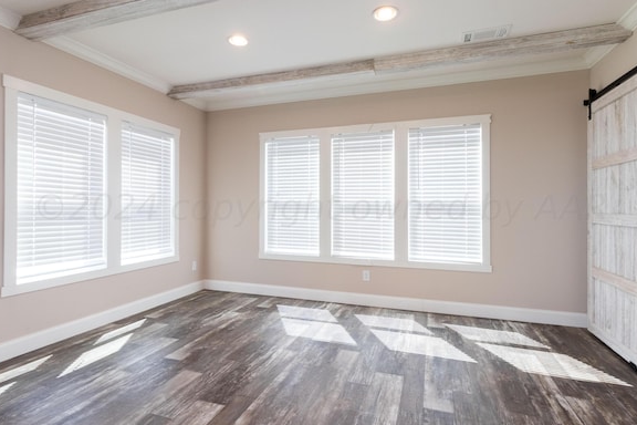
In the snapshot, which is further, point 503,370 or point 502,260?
point 502,260

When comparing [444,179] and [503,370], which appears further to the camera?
[444,179]

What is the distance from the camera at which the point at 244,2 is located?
2617 millimetres

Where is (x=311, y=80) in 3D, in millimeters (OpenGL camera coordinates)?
(-83, 1557, -3932)

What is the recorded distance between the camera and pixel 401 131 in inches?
166

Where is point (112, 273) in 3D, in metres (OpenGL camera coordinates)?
(-2.33, -0.69, -3.81)

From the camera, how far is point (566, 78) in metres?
3.63

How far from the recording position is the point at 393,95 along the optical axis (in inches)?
168

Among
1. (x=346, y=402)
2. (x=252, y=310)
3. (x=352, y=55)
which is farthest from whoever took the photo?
(x=252, y=310)

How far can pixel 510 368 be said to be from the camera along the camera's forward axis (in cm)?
272

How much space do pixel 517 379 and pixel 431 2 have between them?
2.97 meters

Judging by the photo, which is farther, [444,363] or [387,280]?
[387,280]

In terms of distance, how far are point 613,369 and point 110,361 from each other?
4112mm

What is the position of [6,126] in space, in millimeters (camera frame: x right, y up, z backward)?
(-2644, 726, -2850)

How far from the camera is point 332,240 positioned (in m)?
4.59

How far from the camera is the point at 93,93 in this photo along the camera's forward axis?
141 inches

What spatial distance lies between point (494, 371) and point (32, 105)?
4605 millimetres

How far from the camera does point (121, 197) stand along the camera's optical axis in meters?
3.93

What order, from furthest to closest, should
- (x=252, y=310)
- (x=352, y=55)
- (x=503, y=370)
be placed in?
(x=252, y=310) > (x=352, y=55) > (x=503, y=370)

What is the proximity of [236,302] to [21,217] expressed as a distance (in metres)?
2.47

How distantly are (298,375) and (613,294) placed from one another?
289cm

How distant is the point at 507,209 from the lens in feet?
12.7

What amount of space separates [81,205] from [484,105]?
4.59 meters
